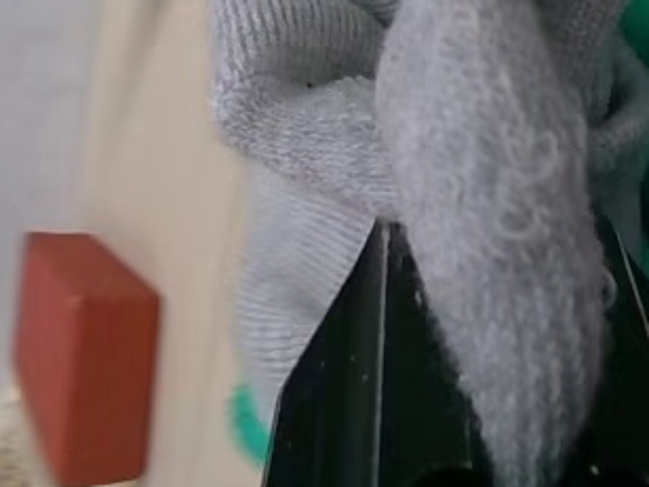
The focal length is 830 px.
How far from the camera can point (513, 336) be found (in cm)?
6.0

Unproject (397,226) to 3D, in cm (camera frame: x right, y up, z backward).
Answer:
(0.6, 0.2, -7.3)

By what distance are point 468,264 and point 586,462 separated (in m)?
0.016

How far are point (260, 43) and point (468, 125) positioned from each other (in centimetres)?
3.9

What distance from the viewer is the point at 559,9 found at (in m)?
0.083

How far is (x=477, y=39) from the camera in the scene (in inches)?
2.42

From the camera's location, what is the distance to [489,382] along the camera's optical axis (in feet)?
0.199

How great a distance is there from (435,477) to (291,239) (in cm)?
4.8

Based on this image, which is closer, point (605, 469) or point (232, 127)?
point (605, 469)

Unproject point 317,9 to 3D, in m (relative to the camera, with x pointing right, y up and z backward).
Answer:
(-0.001, 0.027, -0.094)

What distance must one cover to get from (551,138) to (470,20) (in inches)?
0.44

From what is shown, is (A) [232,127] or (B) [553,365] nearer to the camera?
(B) [553,365]

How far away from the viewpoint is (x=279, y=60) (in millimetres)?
94

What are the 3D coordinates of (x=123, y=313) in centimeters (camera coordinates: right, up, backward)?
(-11.2, -3.8, -49.3)

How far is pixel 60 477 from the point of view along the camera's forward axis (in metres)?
0.491

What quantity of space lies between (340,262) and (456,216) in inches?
1.30

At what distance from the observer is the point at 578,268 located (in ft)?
0.199

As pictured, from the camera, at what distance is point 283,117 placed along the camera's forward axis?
93 millimetres

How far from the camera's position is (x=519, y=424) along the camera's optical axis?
0.060 meters
